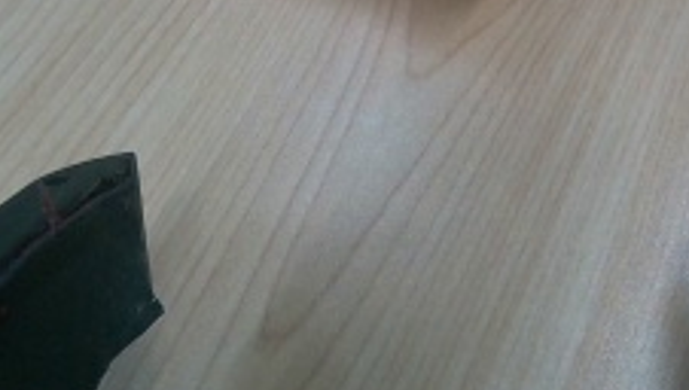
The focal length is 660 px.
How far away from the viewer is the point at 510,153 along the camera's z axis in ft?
0.400

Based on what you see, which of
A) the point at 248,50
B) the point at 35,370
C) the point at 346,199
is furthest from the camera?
the point at 248,50

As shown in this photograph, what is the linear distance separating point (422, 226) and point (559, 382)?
35 millimetres

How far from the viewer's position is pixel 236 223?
0.126 meters

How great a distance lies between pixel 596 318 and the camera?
10.5 cm

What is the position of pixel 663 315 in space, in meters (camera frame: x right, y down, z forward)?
(0.051, 0.019, 0.103)

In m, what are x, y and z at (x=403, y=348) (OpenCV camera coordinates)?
(0.010, 0.025, 0.109)

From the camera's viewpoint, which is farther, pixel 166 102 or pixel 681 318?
pixel 166 102

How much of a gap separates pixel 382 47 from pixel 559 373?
0.075 m

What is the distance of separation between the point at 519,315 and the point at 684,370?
0.085 ft

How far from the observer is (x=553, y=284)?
0.109 metres

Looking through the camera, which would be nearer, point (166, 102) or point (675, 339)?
point (675, 339)

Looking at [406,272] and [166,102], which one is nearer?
[406,272]

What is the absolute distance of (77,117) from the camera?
0.480 feet

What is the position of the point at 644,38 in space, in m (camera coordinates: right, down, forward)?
(0.061, -0.032, 0.128)

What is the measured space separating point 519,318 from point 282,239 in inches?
1.75

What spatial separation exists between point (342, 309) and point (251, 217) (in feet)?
0.085

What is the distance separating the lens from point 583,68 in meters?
0.128

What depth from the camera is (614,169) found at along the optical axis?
117mm

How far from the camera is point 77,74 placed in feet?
0.499

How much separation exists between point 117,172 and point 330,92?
0.059 m

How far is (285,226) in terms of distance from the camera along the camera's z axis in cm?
12.4

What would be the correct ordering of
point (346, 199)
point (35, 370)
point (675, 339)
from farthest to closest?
point (346, 199) → point (675, 339) → point (35, 370)
